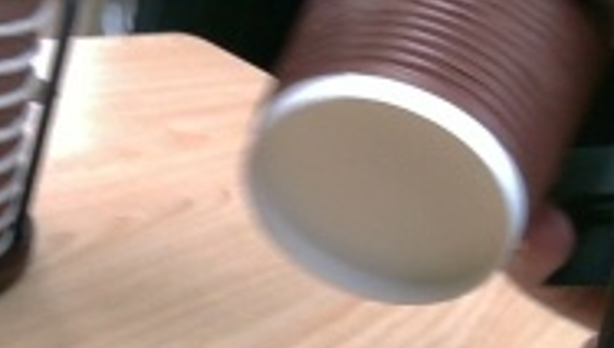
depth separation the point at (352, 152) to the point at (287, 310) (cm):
18.5
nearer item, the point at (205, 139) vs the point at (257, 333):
point at (257, 333)
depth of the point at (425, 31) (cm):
15.3
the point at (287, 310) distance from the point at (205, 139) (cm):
18.4
